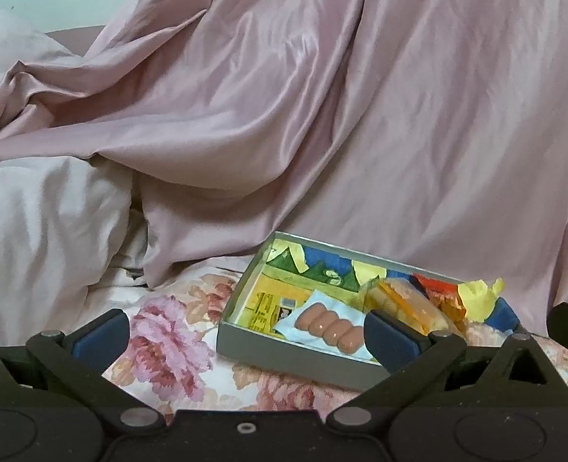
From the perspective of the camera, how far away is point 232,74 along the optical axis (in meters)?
0.463

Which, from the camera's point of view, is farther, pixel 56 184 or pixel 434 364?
pixel 56 184

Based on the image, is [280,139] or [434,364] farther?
[280,139]

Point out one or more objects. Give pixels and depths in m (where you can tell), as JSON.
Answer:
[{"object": "box", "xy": [291, 356], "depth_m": 0.279}, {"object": "sausage pack", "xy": [322, 325], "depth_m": 0.312}, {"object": "yellow bar", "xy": [264, 308], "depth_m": 0.352}, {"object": "floral sheet", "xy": [170, 351], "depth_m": 0.323}, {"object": "pink drape", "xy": [388, 83]}]

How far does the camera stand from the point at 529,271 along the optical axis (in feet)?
1.969

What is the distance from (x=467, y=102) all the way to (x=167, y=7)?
470 millimetres

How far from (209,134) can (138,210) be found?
13.9 cm

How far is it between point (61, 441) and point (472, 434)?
6.9 cm

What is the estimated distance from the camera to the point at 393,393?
0.223ft

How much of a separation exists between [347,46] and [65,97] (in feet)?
1.269

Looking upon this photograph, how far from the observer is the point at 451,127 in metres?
0.531

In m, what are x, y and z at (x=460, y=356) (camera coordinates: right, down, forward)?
(0.048, 0.033, 0.086)

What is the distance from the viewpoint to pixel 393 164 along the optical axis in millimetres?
573

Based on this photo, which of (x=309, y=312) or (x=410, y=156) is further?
(x=410, y=156)

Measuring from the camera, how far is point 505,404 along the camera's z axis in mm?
56

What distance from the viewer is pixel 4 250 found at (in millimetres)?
215

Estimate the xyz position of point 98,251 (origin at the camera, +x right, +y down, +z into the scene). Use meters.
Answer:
(-0.192, 0.022, 0.342)

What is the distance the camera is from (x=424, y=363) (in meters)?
0.081
